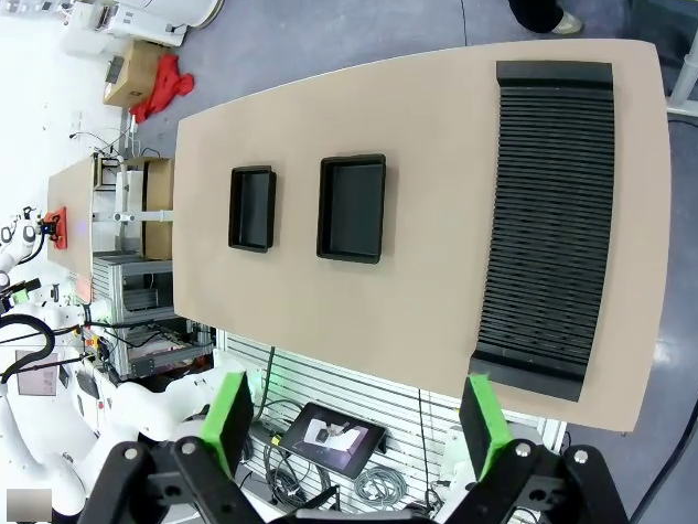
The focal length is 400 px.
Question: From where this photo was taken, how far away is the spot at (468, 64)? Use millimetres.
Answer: Estimated at 586 millimetres.

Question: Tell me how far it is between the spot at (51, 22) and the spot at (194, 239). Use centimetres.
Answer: It comes to 327.8 centimetres.

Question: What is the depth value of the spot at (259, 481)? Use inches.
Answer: It's 47.2 inches away.

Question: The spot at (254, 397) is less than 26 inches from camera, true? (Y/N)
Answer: N.

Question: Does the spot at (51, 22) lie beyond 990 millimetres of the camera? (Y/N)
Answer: Y.

